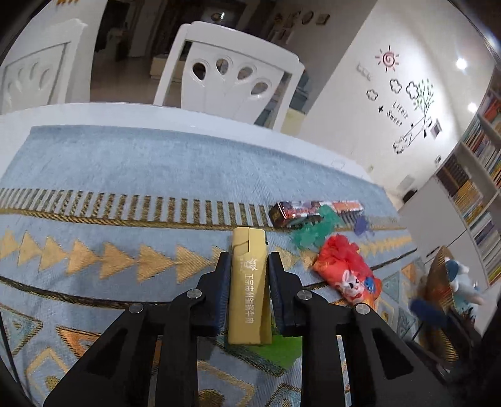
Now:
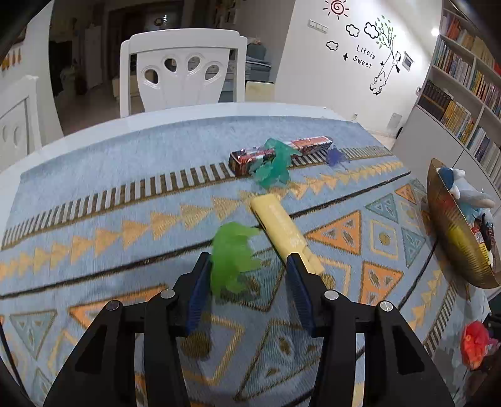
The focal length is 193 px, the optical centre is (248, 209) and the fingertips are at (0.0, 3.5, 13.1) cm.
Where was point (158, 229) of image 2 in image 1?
[184, 271]
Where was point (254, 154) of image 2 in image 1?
[299, 210]
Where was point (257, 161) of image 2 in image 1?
[300, 218]
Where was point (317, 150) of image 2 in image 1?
[348, 214]
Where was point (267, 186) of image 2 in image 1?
[302, 247]
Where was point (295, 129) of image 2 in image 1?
[331, 182]
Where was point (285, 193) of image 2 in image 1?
[315, 259]
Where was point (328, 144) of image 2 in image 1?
[359, 211]
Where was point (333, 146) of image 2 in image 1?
[362, 213]
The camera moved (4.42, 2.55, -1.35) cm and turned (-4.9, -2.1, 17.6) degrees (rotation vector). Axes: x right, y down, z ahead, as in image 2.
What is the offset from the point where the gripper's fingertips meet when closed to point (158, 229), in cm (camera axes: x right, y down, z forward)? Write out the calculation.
In image 1: (184, 271)
Lens distortion: too large to triangulate
Estimated depth ≈ 13.8 cm
Right of the camera ≈ -7.0 cm
Down from the camera ≈ 1.6 cm
Offset = (right, down, depth) − fingertips = (-7.0, 1.6, 13.8) − (0.0, 3.5, 13.1) = (-7.0, -1.9, 0.7) cm
If I closed now, would that point be between the fingertips? no
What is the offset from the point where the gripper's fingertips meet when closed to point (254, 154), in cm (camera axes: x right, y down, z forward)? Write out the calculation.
In image 1: (299, 210)
Lens distortion: small
Without the rotation = (299, 210) rotated by (4.9, 2.1, -17.6) degrees = (302, 177)
Shift in x = 302 − 254 = 48 px
Pixels from centre = 302 − 248 = 54 px
Depth = (focal length × move right − pixels from centre × move ahead) ÷ shift = (193 × 4.42 − 54 × (-1.35)) ÷ 48 = (853.06 − (-72.9)) ÷ 48 = 925.96 ÷ 48 = 19.3 cm
Right of the camera ≈ 0.6 cm
Down from the camera ≈ -5.7 cm
Offset = (right, down, depth) − fingertips = (0.6, -5.7, 19.3) − (0.0, 3.5, 13.1) = (0.6, -9.2, 6.2) cm
If I closed now, would that point be between the fingertips? no
